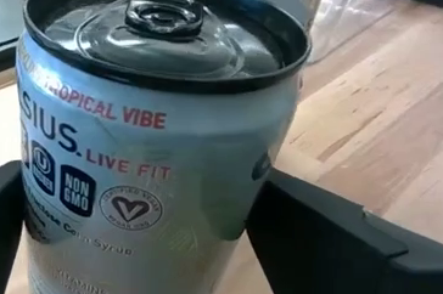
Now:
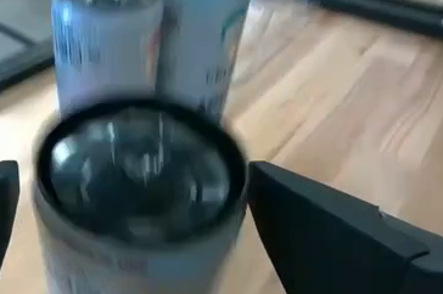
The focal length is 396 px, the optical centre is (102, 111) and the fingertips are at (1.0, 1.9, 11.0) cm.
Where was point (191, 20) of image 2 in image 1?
out of view
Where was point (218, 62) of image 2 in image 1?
[295, 3]
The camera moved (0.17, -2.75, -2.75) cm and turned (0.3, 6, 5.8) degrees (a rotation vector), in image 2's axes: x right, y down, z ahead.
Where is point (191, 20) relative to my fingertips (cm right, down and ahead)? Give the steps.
In image 1: out of view, so can't triangulate
Depth by eye ≈ 21.1 cm
Right of the camera = (x − centre x) × depth / focal length = (191 − 102) × 21.1 / 396 = 4.7 cm
Down from the camera = (y − centre y) × depth / focal length = (20 − 111) × 21.1 / 396 = -4.8 cm
From the fingertips = (right, down, depth) − fingertips = (4.7, -4.8, 21.1) − (1.0, 1.9, 11.0) = (3.7, -6.7, 10.1) cm
Between the fingers? no
